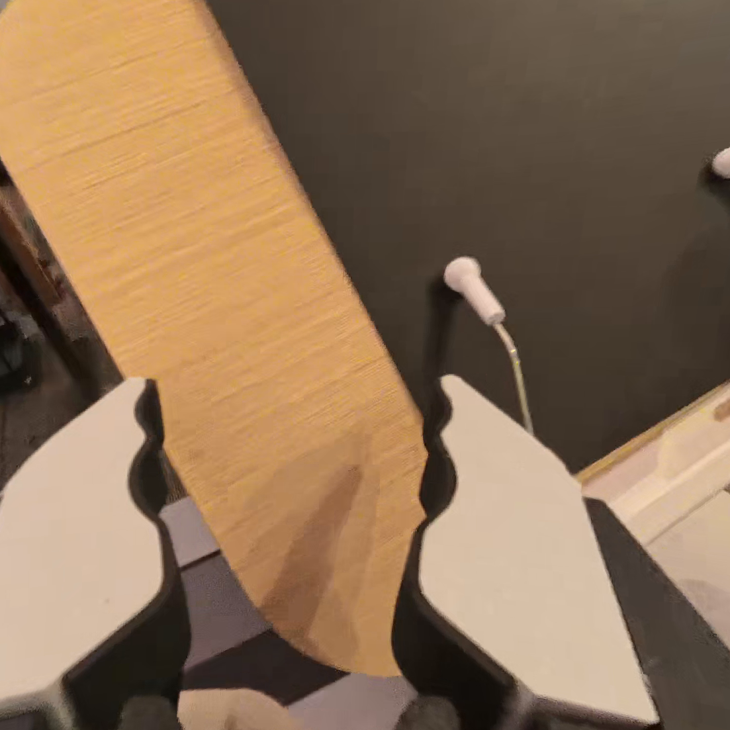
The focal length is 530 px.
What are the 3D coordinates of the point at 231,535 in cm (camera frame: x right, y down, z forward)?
(-3.9, 5.0, 14.3)

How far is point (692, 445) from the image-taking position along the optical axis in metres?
0.17

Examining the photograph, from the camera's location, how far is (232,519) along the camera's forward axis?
14.4 cm

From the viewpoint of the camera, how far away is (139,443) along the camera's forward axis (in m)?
0.09

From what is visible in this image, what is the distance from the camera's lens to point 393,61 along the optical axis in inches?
7.60

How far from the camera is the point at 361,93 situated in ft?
0.61

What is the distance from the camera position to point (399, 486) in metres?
0.16

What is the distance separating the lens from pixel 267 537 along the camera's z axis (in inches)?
5.75

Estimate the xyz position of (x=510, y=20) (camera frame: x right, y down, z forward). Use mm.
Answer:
(46, -115, 209)

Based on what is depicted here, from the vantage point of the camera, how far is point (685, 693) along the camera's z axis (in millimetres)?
62

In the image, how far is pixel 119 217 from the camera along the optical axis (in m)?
0.15
